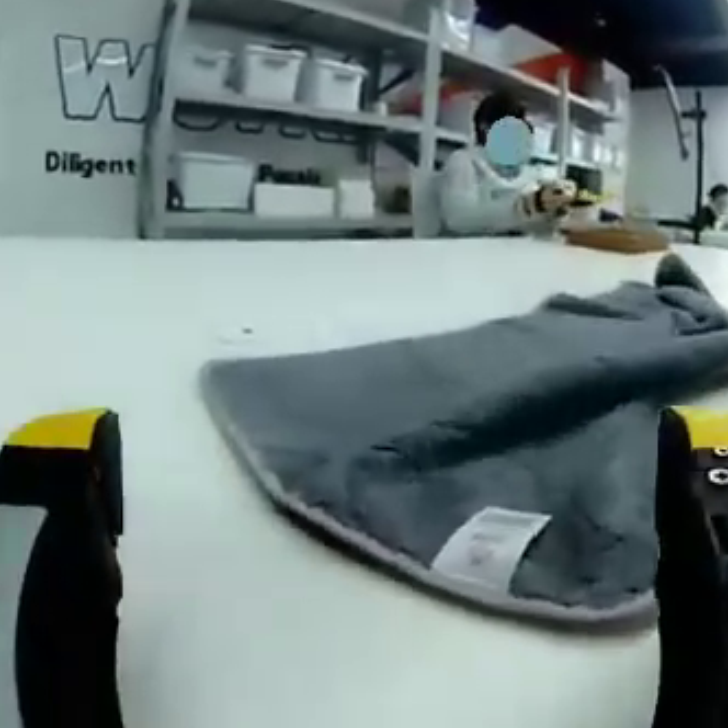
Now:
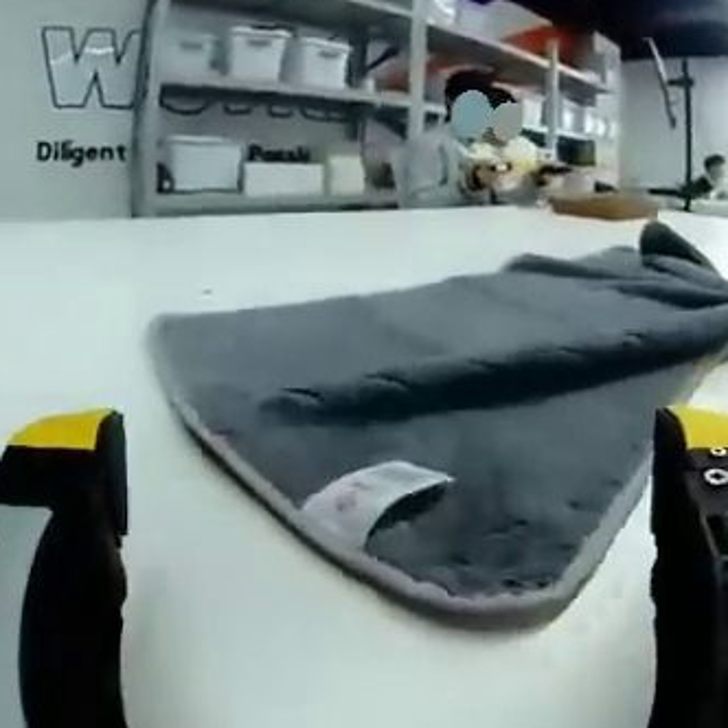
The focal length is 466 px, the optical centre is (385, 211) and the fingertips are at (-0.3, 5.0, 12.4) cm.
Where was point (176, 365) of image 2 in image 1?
[237, 415]
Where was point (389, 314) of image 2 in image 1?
[440, 358]
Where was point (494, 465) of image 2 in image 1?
[548, 498]
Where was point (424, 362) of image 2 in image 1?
[478, 405]
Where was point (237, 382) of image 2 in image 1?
[306, 435]
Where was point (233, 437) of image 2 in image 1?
[321, 500]
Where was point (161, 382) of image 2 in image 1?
[221, 433]
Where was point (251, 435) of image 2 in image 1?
[338, 497]
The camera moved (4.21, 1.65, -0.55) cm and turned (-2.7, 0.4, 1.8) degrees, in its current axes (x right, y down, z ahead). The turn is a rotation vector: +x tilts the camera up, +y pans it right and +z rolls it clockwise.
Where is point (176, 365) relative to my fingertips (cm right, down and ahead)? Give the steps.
In image 1: (237, 415)
Lens distortion: too large to triangulate
Depth by eye ≈ 24.7 cm
Right of the camera ≈ -12.4 cm
Down from the camera ≈ 9.1 cm
Offset = (right, down, depth) − fingertips = (-12.4, 9.1, 24.7) − (-0.3, 5.0, 12.4) = (-12.1, 4.1, 12.3) cm
If I closed now, would that point be between the fingertips? no
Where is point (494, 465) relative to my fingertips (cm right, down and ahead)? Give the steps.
In image 1: (548, 498)
Lens distortion: too large to triangulate
Depth by eye ≈ 16.8 cm
Right of the camera ≈ 4.5 cm
Down from the camera ≈ 10.5 cm
Offset = (right, down, depth) − fingertips = (4.5, 10.5, 16.8) − (-0.3, 5.0, 12.4) = (4.8, 5.5, 4.4) cm
If I closed now, would that point be between the fingertips? no
